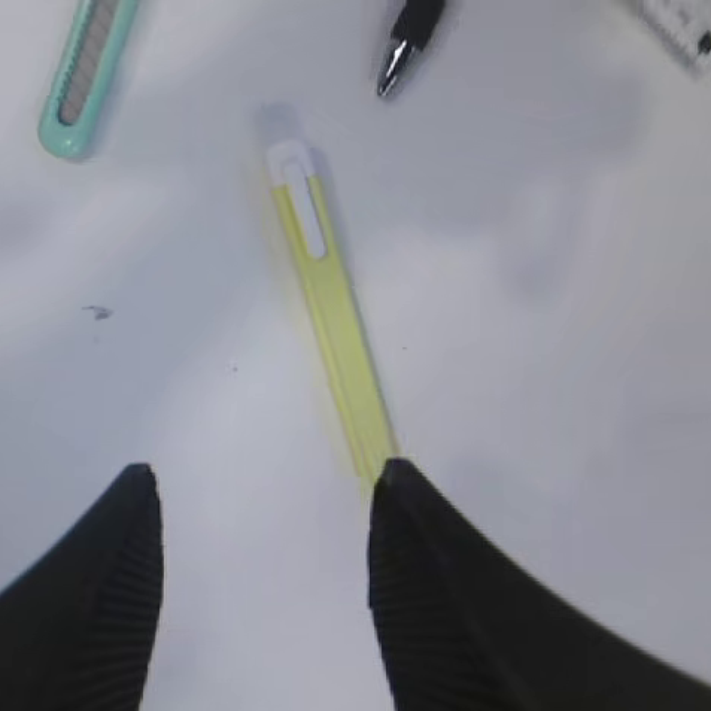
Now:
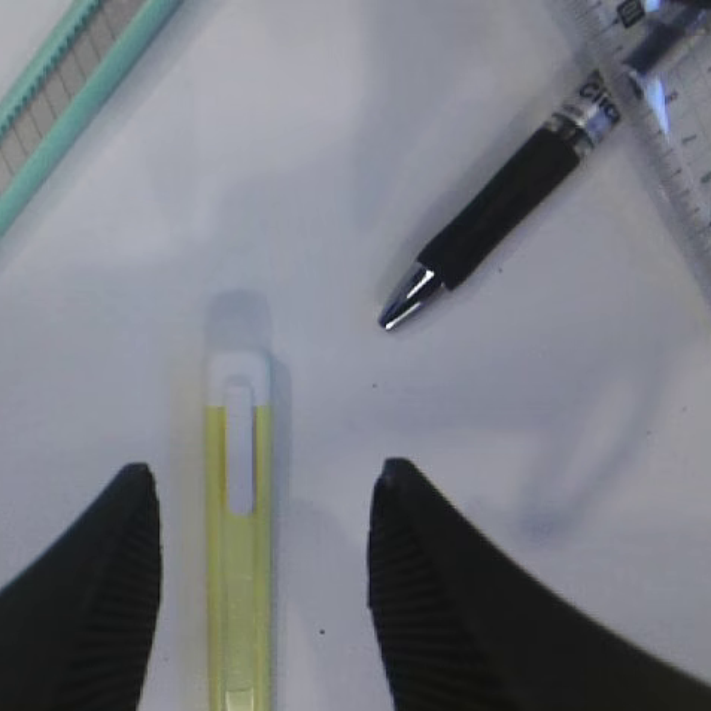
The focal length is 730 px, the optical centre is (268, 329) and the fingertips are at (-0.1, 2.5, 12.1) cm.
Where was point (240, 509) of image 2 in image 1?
[317, 253]
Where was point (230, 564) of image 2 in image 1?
[321, 295]
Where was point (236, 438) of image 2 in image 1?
[300, 203]
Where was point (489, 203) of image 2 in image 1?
out of view
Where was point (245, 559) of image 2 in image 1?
[331, 289]
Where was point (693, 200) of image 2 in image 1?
out of view
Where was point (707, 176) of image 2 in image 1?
out of view
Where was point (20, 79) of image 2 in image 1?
out of view
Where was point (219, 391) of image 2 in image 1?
[279, 173]
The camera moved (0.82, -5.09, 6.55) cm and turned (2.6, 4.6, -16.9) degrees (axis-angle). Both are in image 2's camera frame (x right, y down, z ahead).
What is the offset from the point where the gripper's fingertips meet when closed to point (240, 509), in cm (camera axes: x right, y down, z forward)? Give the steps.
In image 1: (317, 253)
Lens distortion: small
Corrected for the turn = (317, 253) rotated by (-2.6, -4.6, 16.9) degrees = (274, 295)
Disparity in y = 295 - 509 = -214 px
Pixels from centre = 295 - 329 = -34 px
Depth = (focal length * move down - pixels from centre * move ahead) / disparity = (730 * (-5.09) - (-34) * 6.55) / (-214) = (-3715.7 - (-222.7)) / (-214) = -3493 / (-214) = 16.3 cm
Right of the camera = (x - centre x) * depth / focal length = (240 - 268) * 16.3 / 730 = -0.6 cm
Down from the camera = (y - centre y) * depth / focal length = (509 - 329) * 16.3 / 730 = 4.0 cm
Offset = (right, down, depth) - fingertips = (-0.6, 4.0, 16.3) - (-0.1, 2.5, 12.1) = (-0.5, 1.5, 4.2) cm
Between the fingers? no
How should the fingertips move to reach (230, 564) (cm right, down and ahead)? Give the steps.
In image 1: (321, 295)
Lens distortion: small
Corrected for the turn = (321, 295) rotated by (-2.6, -4.6, 16.9) degrees = (266, 336)
Disparity in y = 336 - 564 = -228 px
Pixels from centre = 336 - 329 = 7 px
Depth = (focal length * move down - pixels from centre * move ahead) / disparity = (730 * (-5.09) - 7 * 6.55) / (-228) = (-3715.7 - 45.85) / (-228) = -3761.55 / (-228) = 16.5 cm
Right of the camera = (x - centre x) * depth / focal length = (230 - 268) * 16.5 / 730 = -0.9 cm
Down from the camera = (y - centre y) * depth / focal length = (564 - 329) * 16.5 / 730 = 5.3 cm
Offset = (right, down, depth) - fingertips = (-0.9, 5.3, 16.5) - (-0.1, 2.5, 12.1) = (-0.8, 2.8, 4.4) cm
Between the fingers? no
